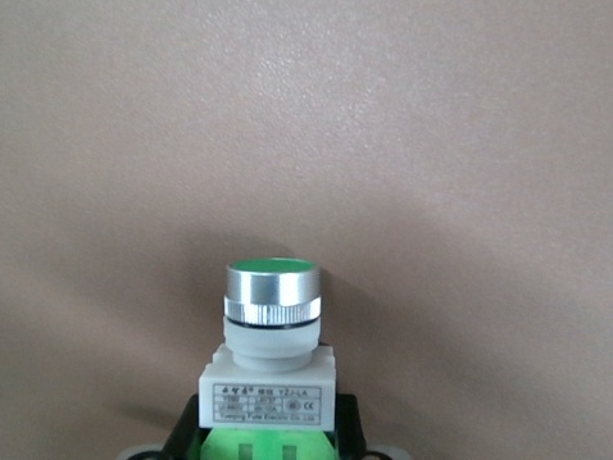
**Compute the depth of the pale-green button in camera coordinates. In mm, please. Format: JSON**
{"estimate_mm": 134}

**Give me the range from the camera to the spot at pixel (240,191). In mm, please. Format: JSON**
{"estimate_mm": 152}

